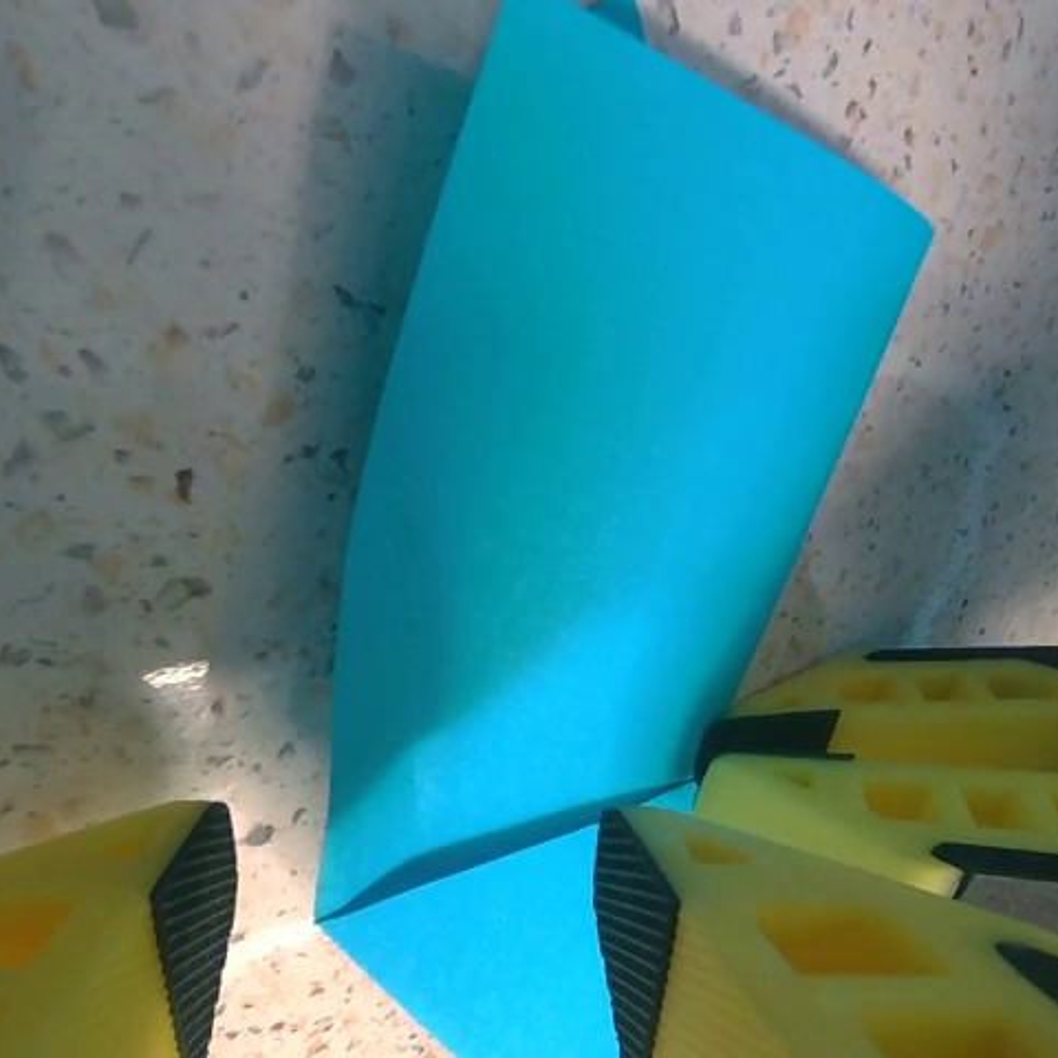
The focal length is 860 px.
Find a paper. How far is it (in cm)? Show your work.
Location: (660, 287)
Endpoints: (358, 958), (728, 96)
Span in pixels = √((728 − 358)² + (958 − 96)²) = 938 px
True span ≈ 12.5 cm
Distance = focal length × true span ÷ span in pixels = 860 × 12.5 ÷ 938 = 11.5 cm
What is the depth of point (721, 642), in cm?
14.2
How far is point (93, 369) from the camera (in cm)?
8.0
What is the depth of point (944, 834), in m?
0.116
